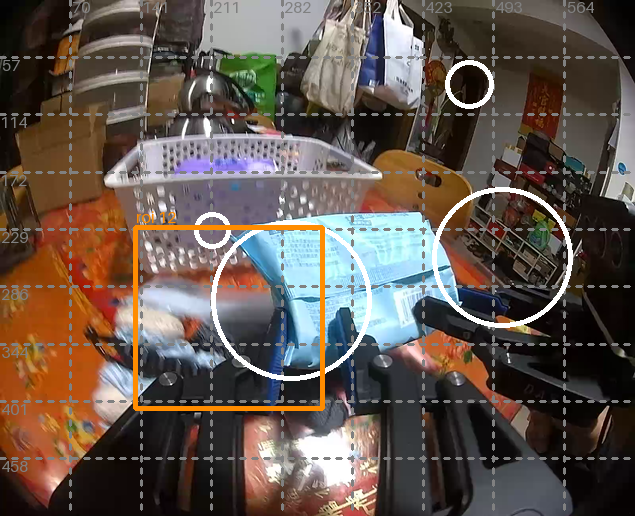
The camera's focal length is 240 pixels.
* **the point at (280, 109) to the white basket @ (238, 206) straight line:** 1.101 m
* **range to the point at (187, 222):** 0.208 m
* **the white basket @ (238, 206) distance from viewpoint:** 0.218 m
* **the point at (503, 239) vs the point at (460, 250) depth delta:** 1.592 m
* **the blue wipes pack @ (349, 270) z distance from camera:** 0.132 m
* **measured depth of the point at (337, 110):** 0.821 m
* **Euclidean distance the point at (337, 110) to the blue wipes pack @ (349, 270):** 0.885 m
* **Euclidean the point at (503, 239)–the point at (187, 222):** 2.854 m
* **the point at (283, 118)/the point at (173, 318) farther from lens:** The point at (283, 118)
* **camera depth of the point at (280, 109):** 1.083 m
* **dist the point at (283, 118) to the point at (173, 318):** 1.204 m
